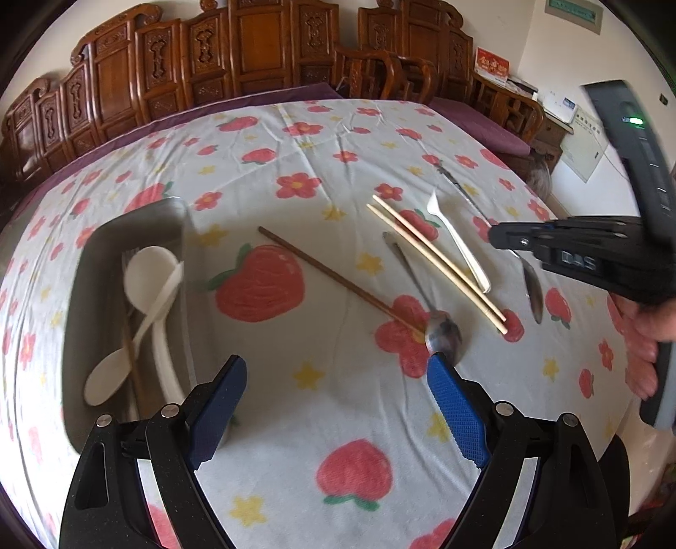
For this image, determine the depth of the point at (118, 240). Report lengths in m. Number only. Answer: 0.186
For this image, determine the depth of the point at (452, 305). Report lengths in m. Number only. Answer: 0.213
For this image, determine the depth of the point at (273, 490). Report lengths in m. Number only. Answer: 0.127
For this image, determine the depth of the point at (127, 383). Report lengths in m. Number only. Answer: 0.148
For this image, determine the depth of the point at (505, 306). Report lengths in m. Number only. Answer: 0.217
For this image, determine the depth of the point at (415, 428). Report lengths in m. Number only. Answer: 0.156
